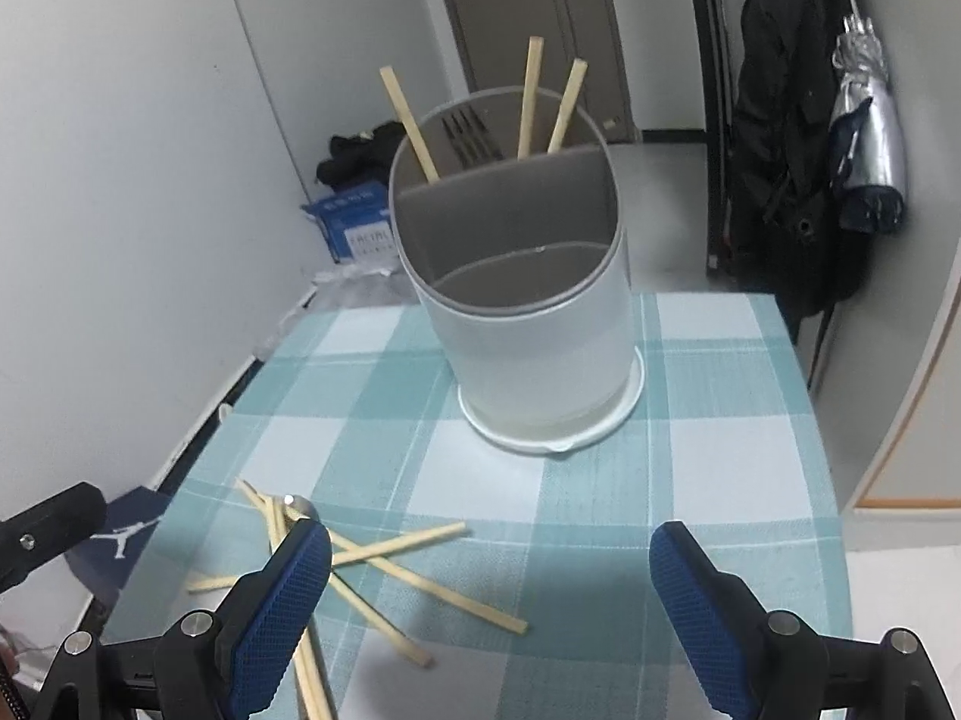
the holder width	9.5 centimeters
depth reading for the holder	19.8 centimeters
